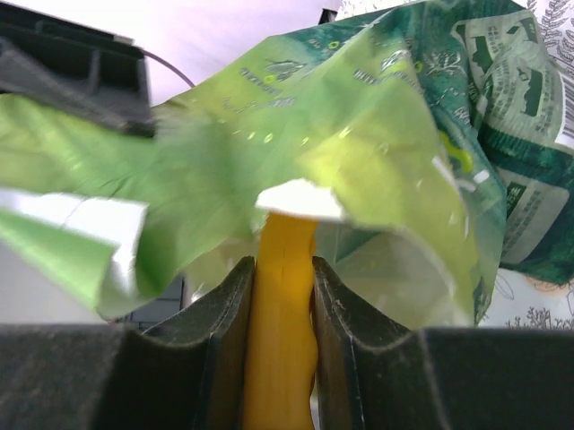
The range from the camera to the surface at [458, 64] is 162 millimeters.
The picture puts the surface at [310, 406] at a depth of 100 millimeters.
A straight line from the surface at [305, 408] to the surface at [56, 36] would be 205 millimeters long.
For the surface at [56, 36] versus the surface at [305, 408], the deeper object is the surface at [56, 36].
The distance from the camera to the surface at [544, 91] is 156 millimeters.
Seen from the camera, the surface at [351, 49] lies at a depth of 132 millimeters.
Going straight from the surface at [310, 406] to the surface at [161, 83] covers 685 millimeters.
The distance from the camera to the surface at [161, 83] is 661 millimeters.
